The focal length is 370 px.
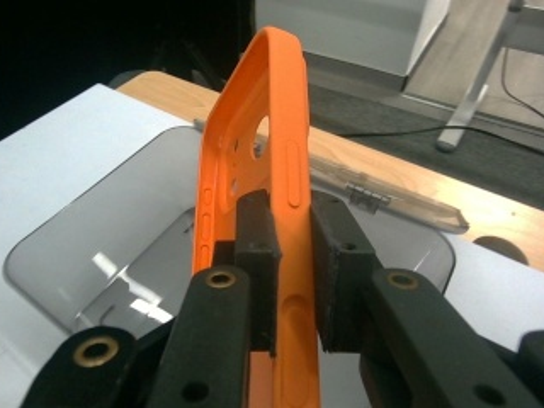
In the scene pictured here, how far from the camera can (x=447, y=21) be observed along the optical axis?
2.261m

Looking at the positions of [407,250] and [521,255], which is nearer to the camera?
[407,250]

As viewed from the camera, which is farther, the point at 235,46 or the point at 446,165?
the point at 235,46

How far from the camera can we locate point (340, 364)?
0.891ft

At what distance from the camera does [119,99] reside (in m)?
0.508

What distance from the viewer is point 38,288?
23.4cm

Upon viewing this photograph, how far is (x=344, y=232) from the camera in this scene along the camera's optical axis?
3.25 inches

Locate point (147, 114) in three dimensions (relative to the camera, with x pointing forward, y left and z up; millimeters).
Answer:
(484, 167, 119)

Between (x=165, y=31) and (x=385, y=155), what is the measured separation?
1.312 m

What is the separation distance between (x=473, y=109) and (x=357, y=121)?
48.0 centimetres

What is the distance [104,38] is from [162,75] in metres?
0.742

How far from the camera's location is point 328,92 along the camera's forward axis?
175.1cm

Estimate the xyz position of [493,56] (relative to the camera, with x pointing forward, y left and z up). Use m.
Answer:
(1.538, -0.897, 0.597)

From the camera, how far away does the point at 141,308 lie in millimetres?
297

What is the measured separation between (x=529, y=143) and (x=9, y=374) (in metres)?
1.746

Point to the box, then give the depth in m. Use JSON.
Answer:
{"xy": [104, 262], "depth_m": 0.294}

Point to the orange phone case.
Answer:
(267, 160)

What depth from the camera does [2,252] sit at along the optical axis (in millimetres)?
334
